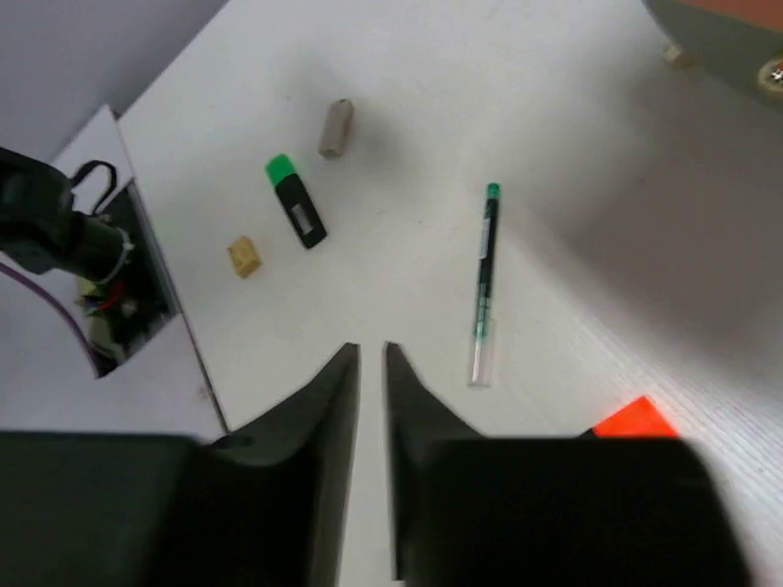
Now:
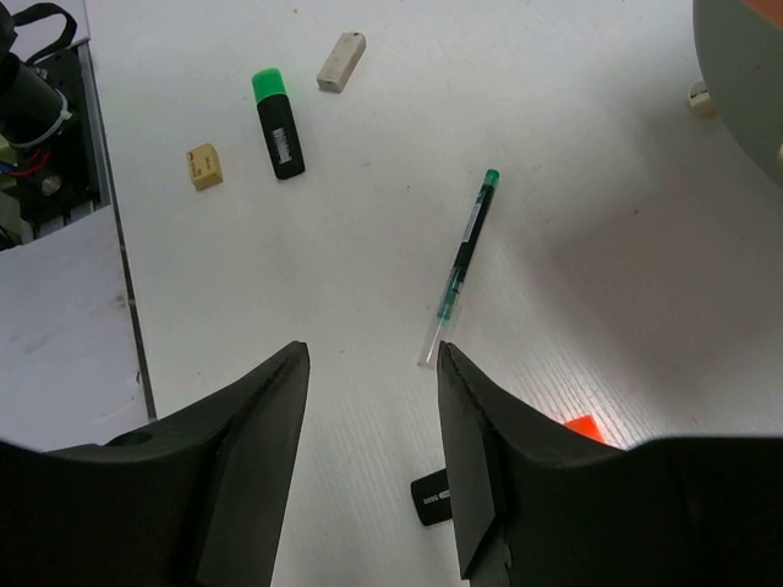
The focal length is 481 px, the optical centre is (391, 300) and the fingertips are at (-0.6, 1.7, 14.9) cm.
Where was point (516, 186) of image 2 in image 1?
[519, 191]
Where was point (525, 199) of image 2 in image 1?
[530, 201]
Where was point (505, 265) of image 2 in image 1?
[527, 269]
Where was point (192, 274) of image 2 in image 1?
[254, 353]
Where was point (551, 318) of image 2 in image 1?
[583, 308]
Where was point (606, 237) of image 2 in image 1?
[617, 214]
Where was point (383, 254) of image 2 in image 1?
[412, 290]
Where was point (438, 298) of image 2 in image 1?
[470, 318]
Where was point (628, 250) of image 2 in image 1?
[643, 220]
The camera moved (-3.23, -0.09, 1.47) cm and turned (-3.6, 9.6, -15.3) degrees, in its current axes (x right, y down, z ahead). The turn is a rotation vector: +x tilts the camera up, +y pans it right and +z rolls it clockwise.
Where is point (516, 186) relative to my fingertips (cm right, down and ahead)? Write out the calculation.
Same point in image 1: (519, 191)
Lens distortion: small
With the camera's turn undone = (519, 191) rotated by (3.6, -9.6, 15.3) degrees = (465, 190)
Shift in x = 465 - 516 = -51 px
Pixels from centre = 465 - 391 = 74 px
Depth = (focal length * move right - pixels from centre * move ahead) / shift = (481 * (-3.23) - 74 * 1.47) / (-51) = (-1553.63 - 108.78) / (-51) = -1662.41 / (-51) = 32.6 cm
Right of the camera = (x - centre x) * depth / focal length = (516 - 391) * 32.6 / 481 = 8.5 cm
Down from the camera = (y - centre y) * depth / focal length = (186 - 300) * 32.6 / 481 = -7.7 cm
From the fingertips = (right, down, depth) - fingertips = (8.5, -7.7, 32.6) - (-0.6, 1.7, 14.9) = (9.1, -9.4, 17.7) cm
Between the fingers? no
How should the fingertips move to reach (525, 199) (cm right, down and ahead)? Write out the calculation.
Same point in image 1: (530, 201)
Lens distortion: small
With the camera's turn undone = (530, 201) rotated by (3.6, -9.6, 15.3) degrees = (472, 203)
Shift in x = 472 - 525 = -53 px
Pixels from centre = 472 - 391 = 81 px
Depth = (focal length * move right - pixels from centre * move ahead) / shift = (481 * (-3.23) - 81 * 1.47) / (-53) = (-1553.63 - 119.07) / (-53) = -1672.7 / (-53) = 31.6 cm
Right of the camera = (x - centre x) * depth / focal length = (525 - 391) * 31.6 / 481 = 8.8 cm
Down from the camera = (y - centre y) * depth / focal length = (199 - 300) * 31.6 / 481 = -6.6 cm
From the fingertips = (right, down, depth) - fingertips = (8.8, -6.6, 31.6) - (-0.6, 1.7, 14.9) = (9.4, -8.3, 16.7) cm
Between the fingers? no
